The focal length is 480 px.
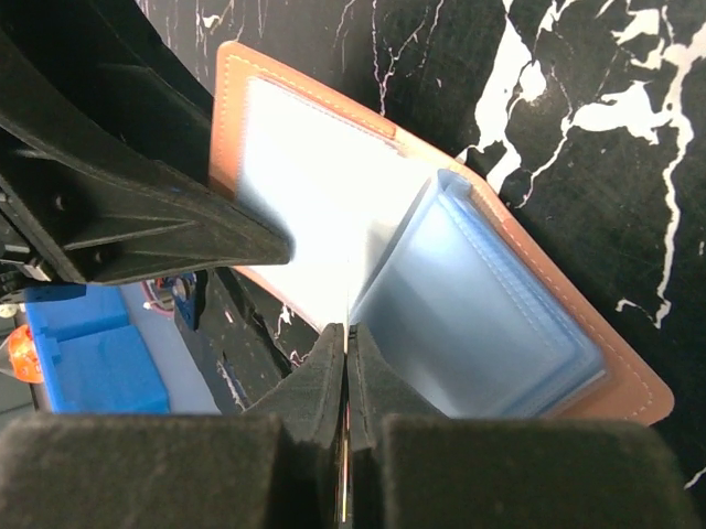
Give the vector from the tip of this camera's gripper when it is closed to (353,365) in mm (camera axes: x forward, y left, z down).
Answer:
(-37, -2, 3)

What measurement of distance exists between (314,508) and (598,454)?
36 mm

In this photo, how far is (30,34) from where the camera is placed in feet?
0.48

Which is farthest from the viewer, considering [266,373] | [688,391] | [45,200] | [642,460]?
[266,373]

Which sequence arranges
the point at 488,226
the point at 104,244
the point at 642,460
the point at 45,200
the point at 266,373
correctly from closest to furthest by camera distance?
the point at 642,460 < the point at 488,226 < the point at 45,200 < the point at 104,244 < the point at 266,373

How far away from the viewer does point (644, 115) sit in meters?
0.10

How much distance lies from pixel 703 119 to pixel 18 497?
0.12 metres

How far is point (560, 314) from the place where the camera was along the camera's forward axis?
0.378 ft

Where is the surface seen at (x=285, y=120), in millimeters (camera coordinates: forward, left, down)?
(150, 21, -45)

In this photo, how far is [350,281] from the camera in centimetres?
16.8

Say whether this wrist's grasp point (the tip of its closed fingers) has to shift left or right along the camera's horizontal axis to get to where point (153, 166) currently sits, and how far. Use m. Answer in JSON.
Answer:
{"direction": "left", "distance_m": 0.064}

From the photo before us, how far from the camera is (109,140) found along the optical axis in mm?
150

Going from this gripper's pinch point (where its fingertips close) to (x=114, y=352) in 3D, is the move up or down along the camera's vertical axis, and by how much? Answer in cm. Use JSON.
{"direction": "down", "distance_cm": 8.9}

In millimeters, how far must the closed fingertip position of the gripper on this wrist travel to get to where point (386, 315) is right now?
15

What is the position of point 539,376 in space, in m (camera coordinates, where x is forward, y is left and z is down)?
(0.119, -0.047, 0.028)

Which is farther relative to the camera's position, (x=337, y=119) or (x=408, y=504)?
(x=337, y=119)

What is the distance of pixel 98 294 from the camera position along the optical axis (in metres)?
0.65

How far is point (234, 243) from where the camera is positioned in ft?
0.58

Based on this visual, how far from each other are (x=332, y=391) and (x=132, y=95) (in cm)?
14.3

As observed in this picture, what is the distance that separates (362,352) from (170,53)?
0.447ft

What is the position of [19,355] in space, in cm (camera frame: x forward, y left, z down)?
(78.8, 55.7, 15.2)

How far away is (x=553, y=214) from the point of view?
12.1cm

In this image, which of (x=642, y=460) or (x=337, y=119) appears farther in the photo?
(x=337, y=119)

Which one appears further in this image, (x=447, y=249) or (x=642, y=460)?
(x=447, y=249)

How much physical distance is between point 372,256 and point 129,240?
9.6 centimetres

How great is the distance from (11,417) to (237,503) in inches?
104.99

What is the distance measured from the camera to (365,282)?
163mm
